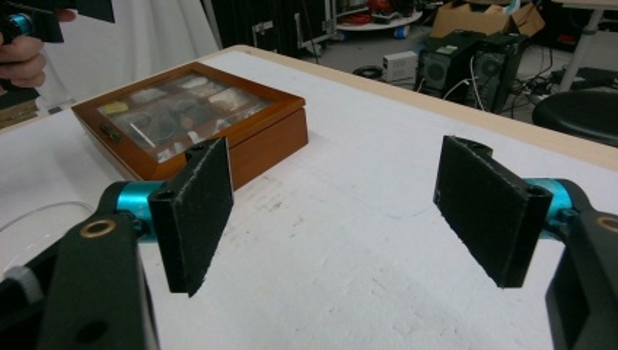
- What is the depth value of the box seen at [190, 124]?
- The camera is 373mm from the box seen at [190, 124].
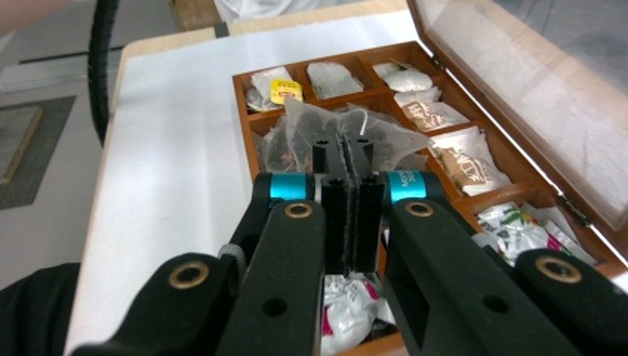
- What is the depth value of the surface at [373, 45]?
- The camera is 426mm from the surface at [373, 45].
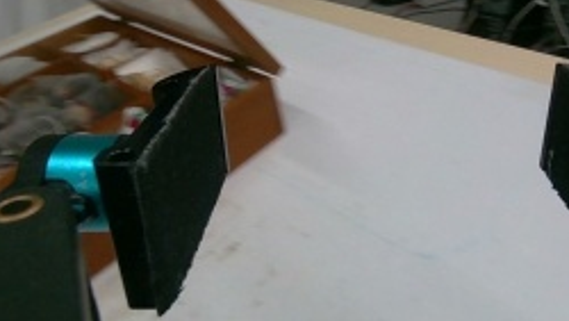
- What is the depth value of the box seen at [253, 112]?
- The camera is 359mm from the box seen at [253, 112].
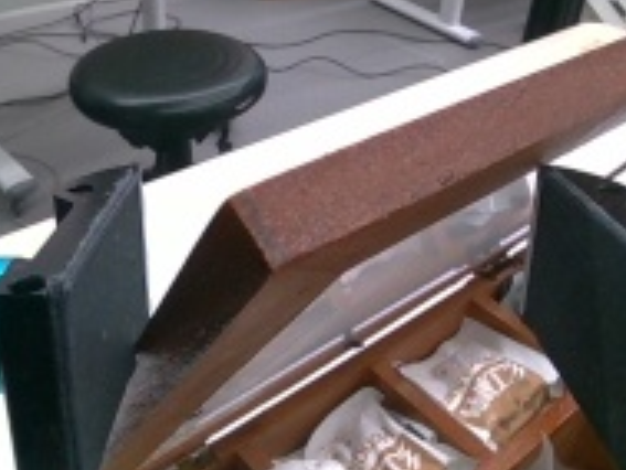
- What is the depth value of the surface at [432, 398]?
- The camera is 271mm from the surface at [432, 398].
